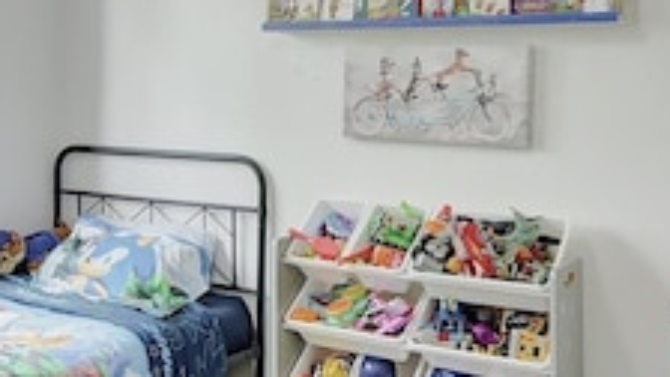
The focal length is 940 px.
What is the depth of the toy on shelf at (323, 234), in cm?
331.5
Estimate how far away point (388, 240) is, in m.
3.17
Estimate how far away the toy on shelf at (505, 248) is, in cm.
292.8
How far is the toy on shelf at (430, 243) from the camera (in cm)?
302.7
